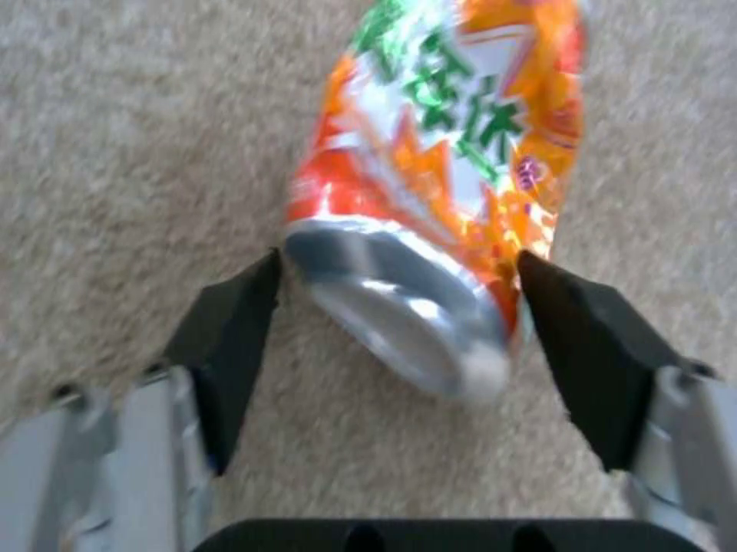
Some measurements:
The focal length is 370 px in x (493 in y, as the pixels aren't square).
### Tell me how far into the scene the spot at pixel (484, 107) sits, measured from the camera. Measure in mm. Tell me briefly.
Somewhere near 124 mm.

